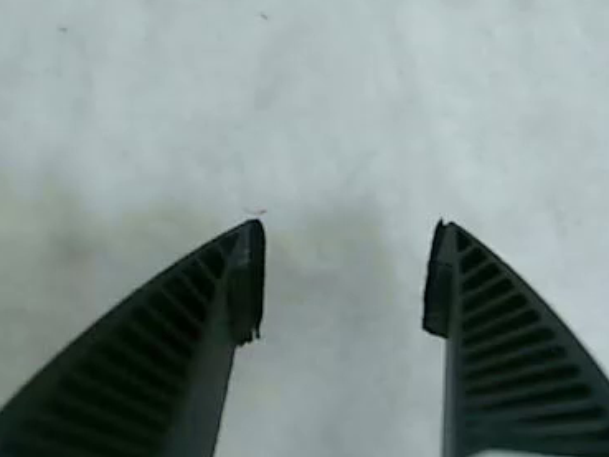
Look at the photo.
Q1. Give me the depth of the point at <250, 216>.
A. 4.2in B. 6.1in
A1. B

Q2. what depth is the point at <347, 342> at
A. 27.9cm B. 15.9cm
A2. B

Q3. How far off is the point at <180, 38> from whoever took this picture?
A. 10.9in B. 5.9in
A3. B

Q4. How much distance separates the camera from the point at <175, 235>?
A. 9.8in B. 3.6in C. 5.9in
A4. C

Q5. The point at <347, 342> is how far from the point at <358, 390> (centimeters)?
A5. 1.0cm

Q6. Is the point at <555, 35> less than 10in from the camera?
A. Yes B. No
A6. A

